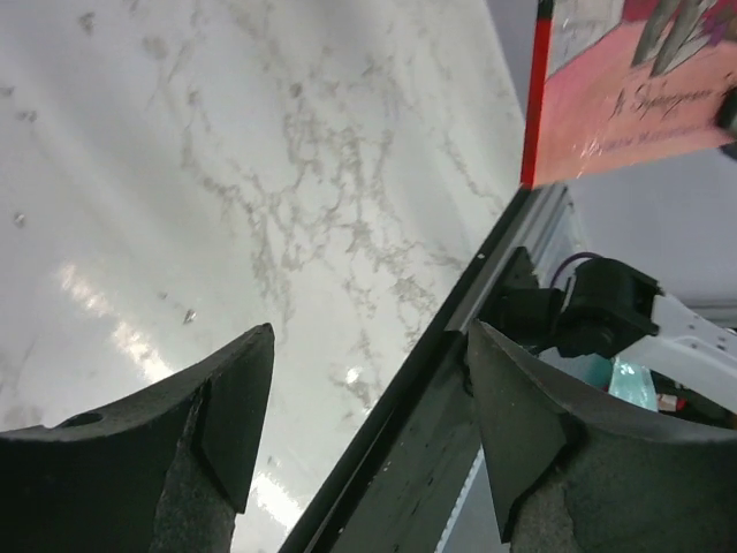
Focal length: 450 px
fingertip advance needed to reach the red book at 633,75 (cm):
5.7
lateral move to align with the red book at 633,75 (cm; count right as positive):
8.3
